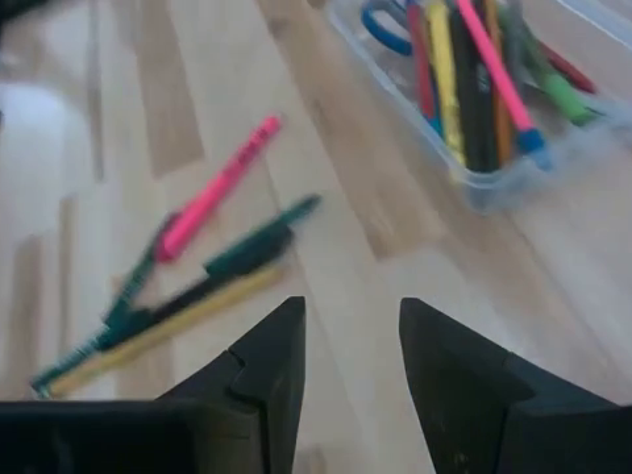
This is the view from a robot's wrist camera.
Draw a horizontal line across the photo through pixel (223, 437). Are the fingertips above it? Yep.
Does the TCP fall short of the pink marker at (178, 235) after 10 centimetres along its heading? yep
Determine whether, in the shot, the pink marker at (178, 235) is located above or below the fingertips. Above.
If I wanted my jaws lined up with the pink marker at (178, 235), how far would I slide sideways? 10.6 centimetres to the left.
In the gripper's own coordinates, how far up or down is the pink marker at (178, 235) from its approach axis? 4.6 centimetres down.
